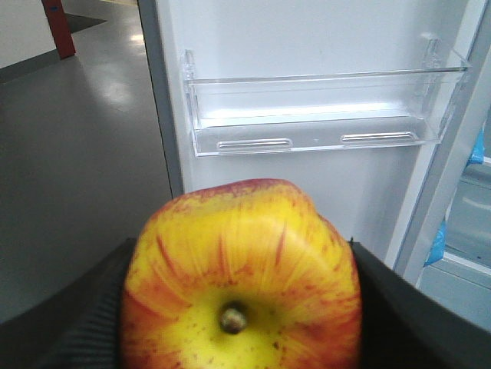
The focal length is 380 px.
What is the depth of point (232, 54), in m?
0.433
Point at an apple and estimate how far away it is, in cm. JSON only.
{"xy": [241, 280], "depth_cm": 8.9}
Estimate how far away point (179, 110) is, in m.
0.429
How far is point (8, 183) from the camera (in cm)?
221.6
